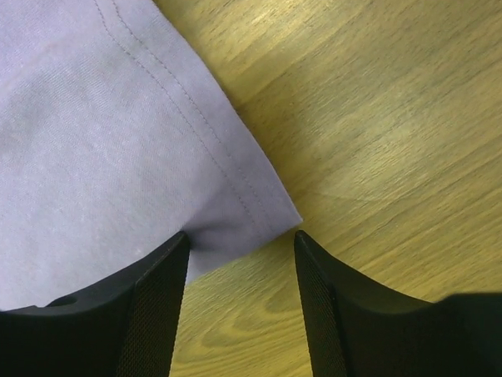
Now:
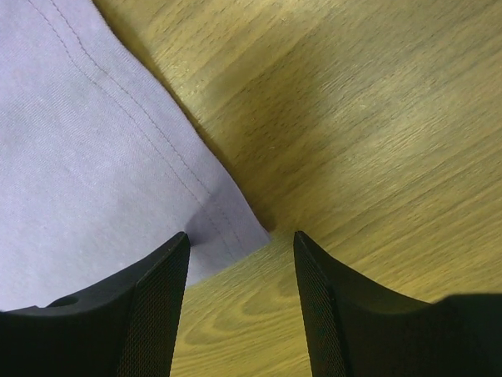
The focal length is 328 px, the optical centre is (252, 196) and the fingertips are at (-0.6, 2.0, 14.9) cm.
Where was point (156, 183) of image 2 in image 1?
[185, 158]
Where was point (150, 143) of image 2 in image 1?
[181, 116]
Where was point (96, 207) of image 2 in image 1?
[119, 186]
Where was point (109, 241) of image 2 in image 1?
[129, 225]
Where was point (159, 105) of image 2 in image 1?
[194, 75]
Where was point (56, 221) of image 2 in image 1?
[73, 203]
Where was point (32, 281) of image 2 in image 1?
[40, 272]
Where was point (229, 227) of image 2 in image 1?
[259, 205]
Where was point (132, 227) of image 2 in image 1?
[155, 208]
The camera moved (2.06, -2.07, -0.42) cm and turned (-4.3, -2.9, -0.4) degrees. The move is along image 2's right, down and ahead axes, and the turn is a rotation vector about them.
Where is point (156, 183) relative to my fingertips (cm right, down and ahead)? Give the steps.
In image 1: (185, 158)
Lens distortion: small
Corrected for the turn = (185, 158) rotated by (4.3, 2.9, 0.4) degrees = (202, 133)
Shift in y = 133 - 183 = -50 px
Pixels from centre = 133 - 196 = -63 px
Depth = (focal length * move down - pixels from centre * move ahead) / shift = (328 * (-2.07) - (-63) * (-0.42)) / (-50) = (-678.96 - 26.46) / (-50) = -705.42 / (-50) = 14.1 cm
Right of the camera = (x - centre x) * depth / focal length = (156 - 252) * 14.1 / 328 = -4.1 cm
Down from the camera = (y - centre y) * depth / focal length = (183 - 196) * 14.1 / 328 = -0.6 cm
Offset = (right, down, depth) - fingertips = (-4.1, -0.6, 14.1) - (-0.6, 2.0, 14.9) = (-3.5, -2.6, -0.8) cm
Between the fingers? no
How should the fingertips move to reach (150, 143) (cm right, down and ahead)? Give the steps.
In image 1: (181, 116)
Lens distortion: small
Corrected for the turn = (181, 116) rotated by (4.3, 2.9, 0.4) degrees = (198, 90)
Shift in y = 90 - 143 = -53 px
Pixels from centre = 90 - 196 = -106 px
Depth = (focal length * move down - pixels from centre * move ahead) / shift = (328 * (-2.07) - (-106) * (-0.42)) / (-53) = (-678.96 - 44.52) / (-53) = -723.48 / (-53) = 13.7 cm
Right of the camera = (x - centre x) * depth / focal length = (150 - 252) * 13.7 / 328 = -4.3 cm
Down from the camera = (y - centre y) * depth / focal length = (143 - 196) * 13.7 / 328 = -2.2 cm
Offset = (right, down, depth) - fingertips = (-4.3, -2.2, 13.7) - (-0.6, 2.0, 14.9) = (-3.7, -4.2, -1.2) cm
Between the fingers? no
